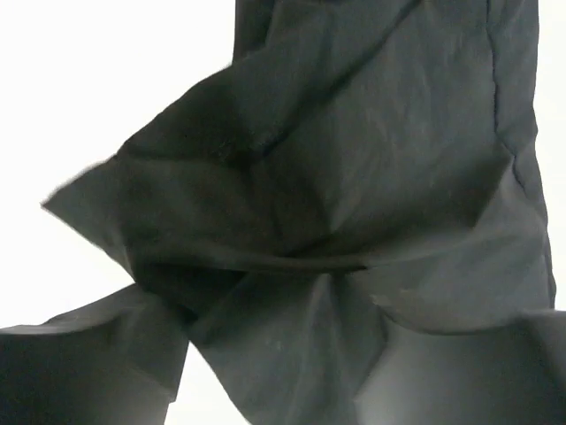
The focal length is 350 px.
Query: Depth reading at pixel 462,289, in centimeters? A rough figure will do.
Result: 20 cm.
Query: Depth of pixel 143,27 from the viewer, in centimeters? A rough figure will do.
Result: 12 cm.
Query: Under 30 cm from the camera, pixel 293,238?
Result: Yes.
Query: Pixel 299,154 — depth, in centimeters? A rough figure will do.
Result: 14 cm.
